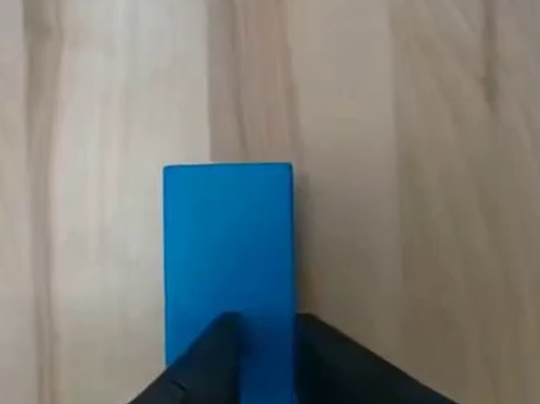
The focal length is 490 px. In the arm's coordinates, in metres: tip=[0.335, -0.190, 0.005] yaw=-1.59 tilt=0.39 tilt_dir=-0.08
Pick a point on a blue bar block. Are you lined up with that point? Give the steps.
Blue bar block: at (228, 282)
Where the gripper would land: (261, 341)
Offset right in the picture ≈ -0.008 m
Offset up in the picture ≈ 0.014 m
Picture right, in the arm's axes = (cos(yaw), sin(yaw)) = (cos(-1.59), sin(-1.59)) = (-0.019, -1.000)
Picture up, in the arm's axes = (-sin(yaw), cos(yaw)) = (1.000, -0.019)
Move = offset right * picture right + offset up * picture up = -0.008 * (-0.019, -1.000) + 0.014 * (1.000, -0.019) = (0.014, 0.008) m
New position = tip + move = (0.335, -0.190) + (0.014, 0.008) = (0.349, -0.182) m
Length of the move = sqrt(0.014^2 + 0.008^2) = 0.016 m
Lined up (within 0.02 m)? 0.016 < 0.02, so yes
